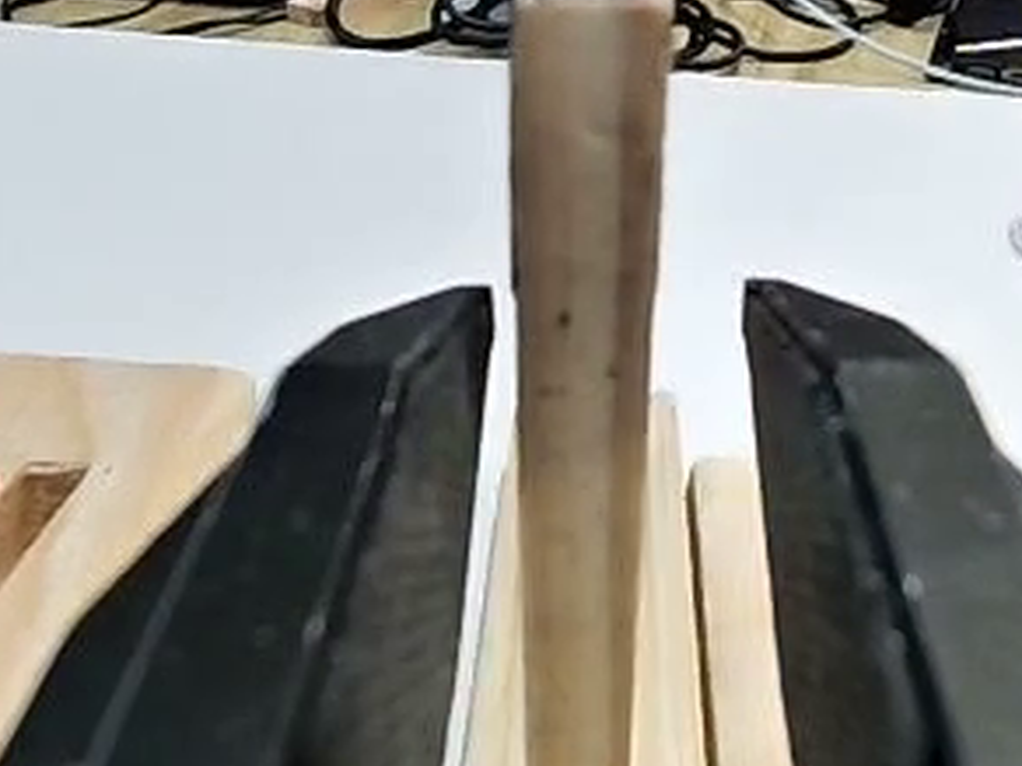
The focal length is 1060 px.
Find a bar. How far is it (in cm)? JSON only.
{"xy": [589, 96], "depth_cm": 7.9}
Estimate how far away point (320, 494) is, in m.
0.068
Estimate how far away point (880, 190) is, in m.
0.362
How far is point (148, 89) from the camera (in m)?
0.430
